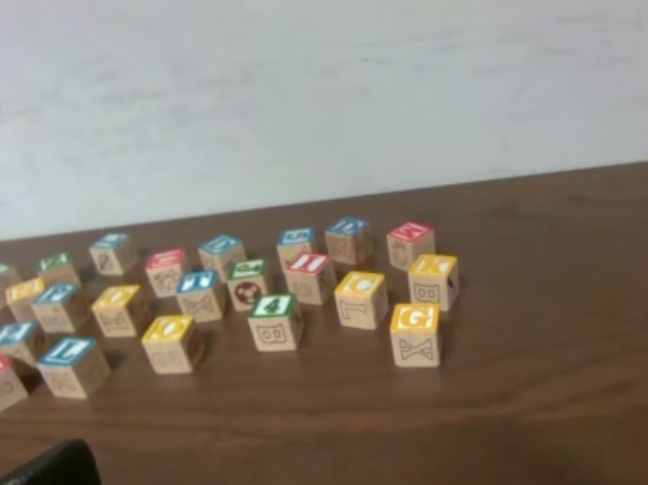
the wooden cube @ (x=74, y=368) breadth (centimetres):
4.4
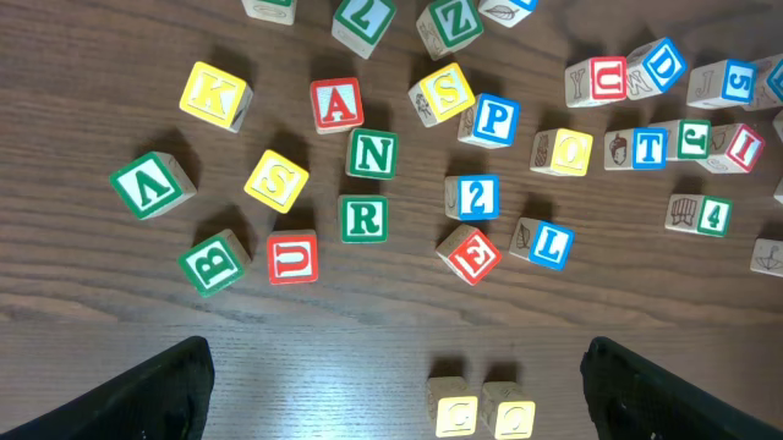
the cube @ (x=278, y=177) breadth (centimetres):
3.0
